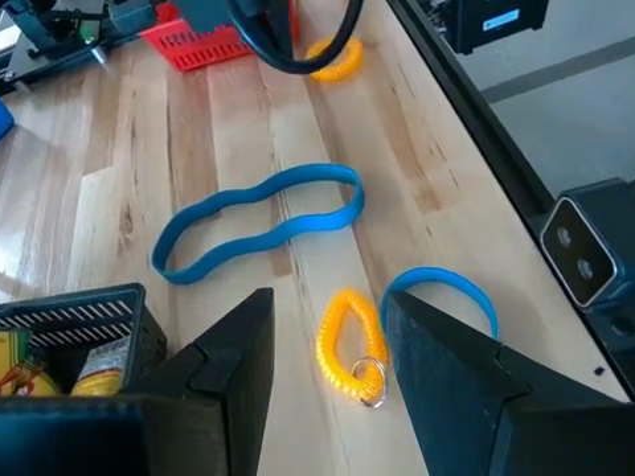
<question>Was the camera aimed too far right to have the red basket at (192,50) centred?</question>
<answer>yes</answer>
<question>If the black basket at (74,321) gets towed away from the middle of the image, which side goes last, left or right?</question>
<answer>right</answer>
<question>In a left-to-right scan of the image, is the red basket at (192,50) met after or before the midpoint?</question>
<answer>before</answer>
